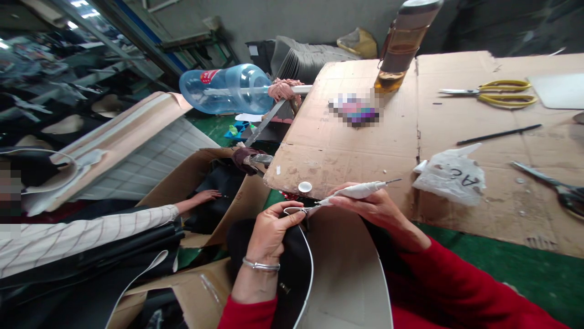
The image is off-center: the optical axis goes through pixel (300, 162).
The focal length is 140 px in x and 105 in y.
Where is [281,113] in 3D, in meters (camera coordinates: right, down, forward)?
(-0.142, -0.488, 1.066)

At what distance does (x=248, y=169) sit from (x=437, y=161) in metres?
0.505

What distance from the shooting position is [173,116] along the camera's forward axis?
862 millimetres

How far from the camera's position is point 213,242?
59.9 centimetres

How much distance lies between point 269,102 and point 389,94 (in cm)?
51.7

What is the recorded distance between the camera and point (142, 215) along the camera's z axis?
1.624ft

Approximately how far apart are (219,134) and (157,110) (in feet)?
2.125

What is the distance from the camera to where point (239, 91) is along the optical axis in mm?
566

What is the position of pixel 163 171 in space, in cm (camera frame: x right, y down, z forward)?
(-90.2, 7.5, 93.5)

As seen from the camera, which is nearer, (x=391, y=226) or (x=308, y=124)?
(x=391, y=226)

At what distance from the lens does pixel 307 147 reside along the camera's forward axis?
389 mm

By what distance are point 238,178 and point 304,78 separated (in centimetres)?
94.1

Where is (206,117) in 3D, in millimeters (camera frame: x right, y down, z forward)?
(-1232, -791, 1866)

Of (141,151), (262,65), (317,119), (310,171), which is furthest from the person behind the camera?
(262,65)

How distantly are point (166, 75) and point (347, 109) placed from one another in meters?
2.677

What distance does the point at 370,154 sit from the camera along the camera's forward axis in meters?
0.342

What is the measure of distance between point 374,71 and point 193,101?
0.839m

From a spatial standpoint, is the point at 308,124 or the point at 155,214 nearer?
the point at 308,124

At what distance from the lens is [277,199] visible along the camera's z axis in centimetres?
106.7

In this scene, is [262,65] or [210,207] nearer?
[210,207]

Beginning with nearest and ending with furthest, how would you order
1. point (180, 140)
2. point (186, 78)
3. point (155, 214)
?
1. point (155, 214)
2. point (186, 78)
3. point (180, 140)

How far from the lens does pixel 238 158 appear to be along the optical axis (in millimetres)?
428

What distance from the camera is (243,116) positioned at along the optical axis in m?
1.503
